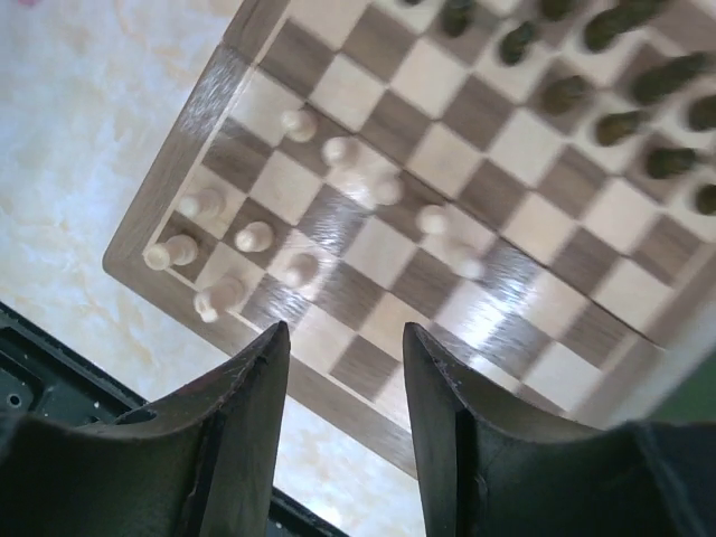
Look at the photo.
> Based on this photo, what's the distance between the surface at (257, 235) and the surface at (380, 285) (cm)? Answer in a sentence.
The distance of the surface at (257, 235) from the surface at (380, 285) is about 7.1 centimetres.
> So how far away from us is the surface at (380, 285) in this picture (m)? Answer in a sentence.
The surface at (380, 285) is at a depth of 0.241 metres.
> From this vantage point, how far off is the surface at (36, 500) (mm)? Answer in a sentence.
From the lens, the surface at (36, 500) is about 34 millimetres away.
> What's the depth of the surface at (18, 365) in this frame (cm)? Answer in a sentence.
Looking through the camera, the surface at (18, 365) is about 29.1 centimetres away.
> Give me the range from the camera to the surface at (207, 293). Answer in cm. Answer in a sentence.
Along the camera's viewing axis, the surface at (207, 293) is 21.3 centimetres out.
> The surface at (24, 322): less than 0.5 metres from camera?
Yes.
